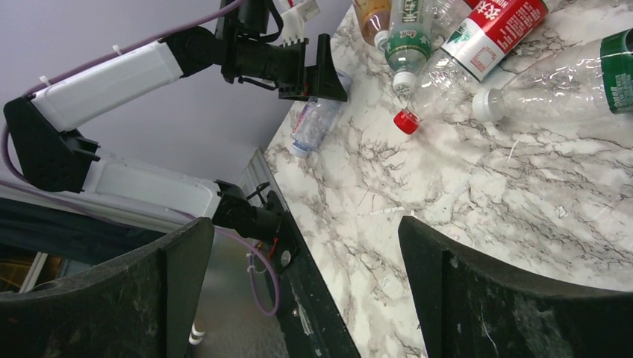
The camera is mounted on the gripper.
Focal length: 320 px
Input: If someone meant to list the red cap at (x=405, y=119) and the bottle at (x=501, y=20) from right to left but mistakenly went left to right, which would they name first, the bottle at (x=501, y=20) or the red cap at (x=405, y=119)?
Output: The red cap
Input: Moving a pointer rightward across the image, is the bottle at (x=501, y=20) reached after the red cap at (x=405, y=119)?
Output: Yes
